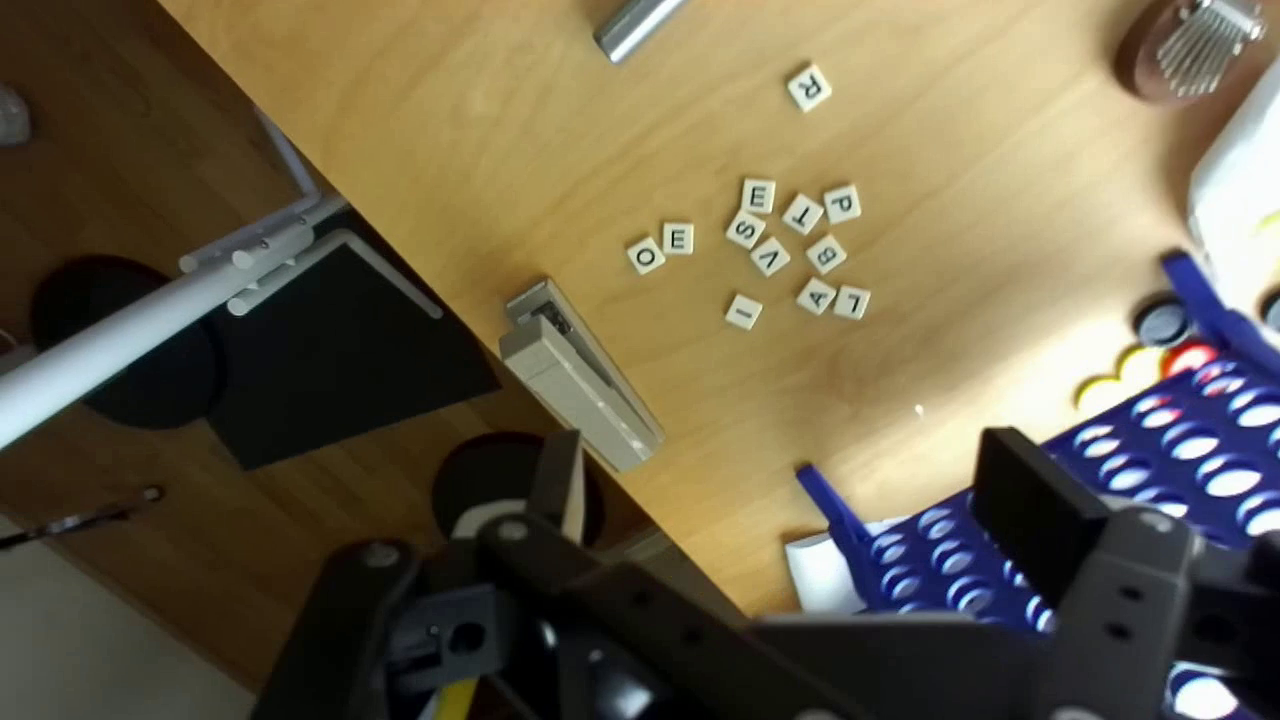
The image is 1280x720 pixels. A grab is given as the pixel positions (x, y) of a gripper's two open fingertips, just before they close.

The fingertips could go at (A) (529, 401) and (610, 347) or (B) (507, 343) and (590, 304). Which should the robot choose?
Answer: A

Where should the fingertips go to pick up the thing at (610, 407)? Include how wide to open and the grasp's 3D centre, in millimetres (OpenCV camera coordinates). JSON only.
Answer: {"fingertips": [[528, 407], [627, 360]], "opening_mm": 76, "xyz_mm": [-45, 13, 478]}

